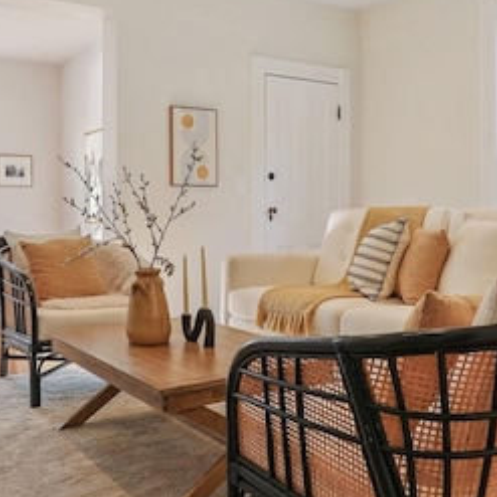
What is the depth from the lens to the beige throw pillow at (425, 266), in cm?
328.1
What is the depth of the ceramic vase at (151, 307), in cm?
246.1
